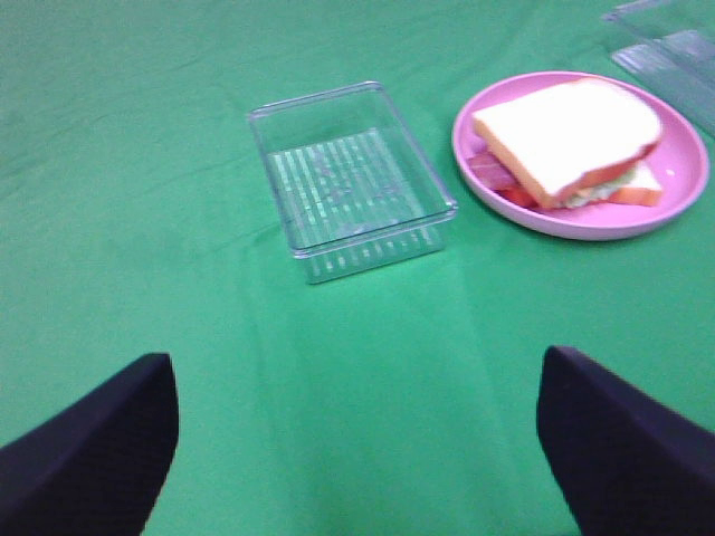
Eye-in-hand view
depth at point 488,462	34.8 centimetres
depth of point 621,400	9.3 centimetres
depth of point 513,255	45.3 centimetres
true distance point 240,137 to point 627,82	41.4 centimetres
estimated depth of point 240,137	57.3 centimetres
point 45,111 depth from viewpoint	62.3 centimetres
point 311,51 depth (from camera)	67.4 centimetres
